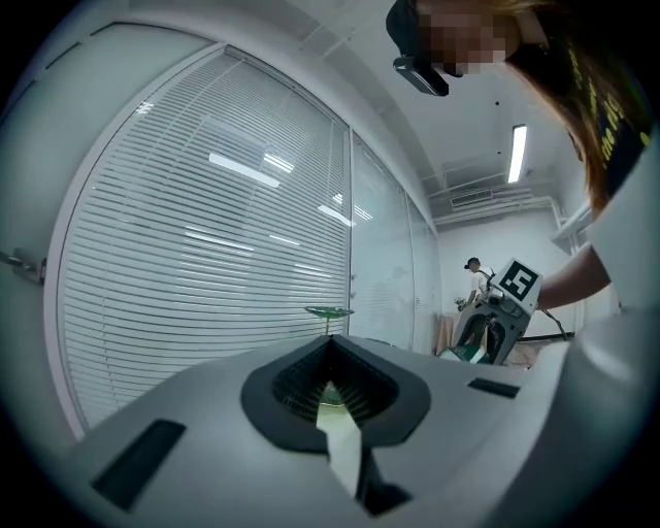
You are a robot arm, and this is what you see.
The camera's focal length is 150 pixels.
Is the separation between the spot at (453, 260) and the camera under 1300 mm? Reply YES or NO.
NO.
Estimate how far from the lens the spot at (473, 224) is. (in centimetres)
274 cm.
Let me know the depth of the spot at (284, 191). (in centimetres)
59 cm.
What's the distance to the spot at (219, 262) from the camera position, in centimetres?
40 cm.
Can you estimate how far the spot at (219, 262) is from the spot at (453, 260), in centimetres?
394 cm.
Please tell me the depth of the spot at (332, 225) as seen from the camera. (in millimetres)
764 mm.
